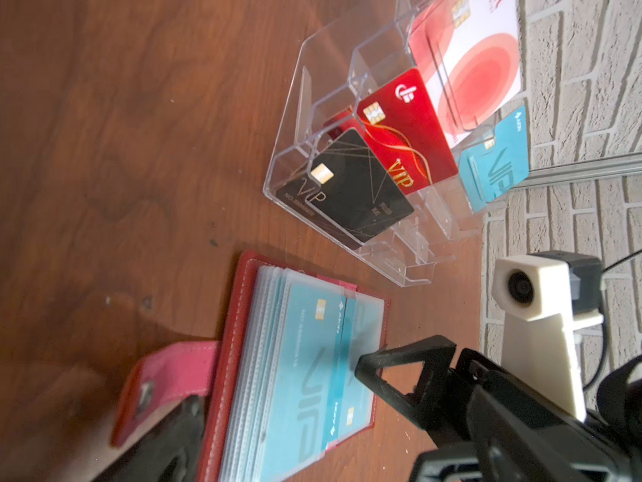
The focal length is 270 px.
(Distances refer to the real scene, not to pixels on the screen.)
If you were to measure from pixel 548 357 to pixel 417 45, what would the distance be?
0.175 metres

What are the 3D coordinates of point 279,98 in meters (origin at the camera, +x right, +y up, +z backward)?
(-0.024, 0.078, -0.163)

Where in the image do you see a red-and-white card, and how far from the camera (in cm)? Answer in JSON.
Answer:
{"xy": [475, 79], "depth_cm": 16.2}

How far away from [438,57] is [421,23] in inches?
0.80

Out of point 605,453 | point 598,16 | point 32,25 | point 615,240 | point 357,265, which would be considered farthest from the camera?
point 615,240

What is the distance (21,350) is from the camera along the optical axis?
0.082 meters

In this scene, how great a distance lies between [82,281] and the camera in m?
0.093

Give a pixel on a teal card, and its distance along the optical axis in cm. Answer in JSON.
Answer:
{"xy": [497, 167], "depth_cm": 22.6}

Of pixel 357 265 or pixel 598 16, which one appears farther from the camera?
pixel 598 16

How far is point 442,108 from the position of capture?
0.169 meters

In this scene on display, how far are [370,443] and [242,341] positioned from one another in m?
0.176

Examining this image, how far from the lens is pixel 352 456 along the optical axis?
8.12 inches

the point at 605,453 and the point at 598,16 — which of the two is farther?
the point at 598,16

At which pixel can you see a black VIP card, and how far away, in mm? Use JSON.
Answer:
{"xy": [351, 195], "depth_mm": 165}

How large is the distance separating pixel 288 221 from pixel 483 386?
0.532 feet

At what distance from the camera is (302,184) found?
0.150 metres

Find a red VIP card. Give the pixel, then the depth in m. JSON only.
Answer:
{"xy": [409, 137], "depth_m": 0.157}

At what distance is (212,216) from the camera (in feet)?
0.421

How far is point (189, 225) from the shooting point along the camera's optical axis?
12.0cm

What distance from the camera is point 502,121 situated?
0.625ft

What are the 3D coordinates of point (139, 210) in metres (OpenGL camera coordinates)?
(-0.068, 0.010, -0.107)
